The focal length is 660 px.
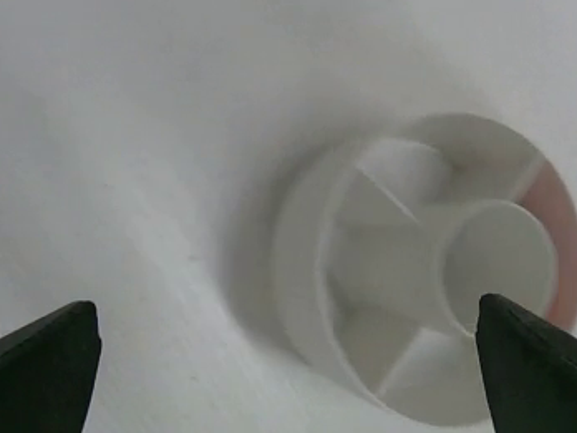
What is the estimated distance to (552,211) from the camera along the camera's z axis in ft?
1.07

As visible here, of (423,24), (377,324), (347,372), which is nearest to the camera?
(347,372)

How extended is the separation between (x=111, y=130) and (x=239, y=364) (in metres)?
0.14

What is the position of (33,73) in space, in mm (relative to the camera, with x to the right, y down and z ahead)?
(-126, -71, 329)

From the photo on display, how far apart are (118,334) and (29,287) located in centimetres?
5.0

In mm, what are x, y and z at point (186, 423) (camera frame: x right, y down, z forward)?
(-54, 111, 350)

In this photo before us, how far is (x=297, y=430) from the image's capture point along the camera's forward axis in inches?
14.62

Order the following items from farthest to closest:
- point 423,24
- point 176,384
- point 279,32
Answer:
point 423,24, point 279,32, point 176,384

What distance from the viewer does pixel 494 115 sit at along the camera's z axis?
0.42 metres

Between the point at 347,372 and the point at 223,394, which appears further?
the point at 223,394

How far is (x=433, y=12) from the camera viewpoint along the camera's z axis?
0.41 metres

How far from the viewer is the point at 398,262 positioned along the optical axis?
11.69 inches

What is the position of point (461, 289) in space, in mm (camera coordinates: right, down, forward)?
(81, 34, 305)

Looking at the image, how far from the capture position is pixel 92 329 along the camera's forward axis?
0.483 ft

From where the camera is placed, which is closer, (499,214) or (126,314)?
(499,214)

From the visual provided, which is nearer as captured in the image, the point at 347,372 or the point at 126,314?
the point at 347,372

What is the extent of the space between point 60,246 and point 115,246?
27mm

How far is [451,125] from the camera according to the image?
319mm

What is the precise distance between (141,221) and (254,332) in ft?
0.28

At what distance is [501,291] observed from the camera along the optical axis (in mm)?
303

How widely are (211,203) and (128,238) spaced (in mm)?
48

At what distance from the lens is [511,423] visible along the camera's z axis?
0.400 feet

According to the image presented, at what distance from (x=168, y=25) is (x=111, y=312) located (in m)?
0.15
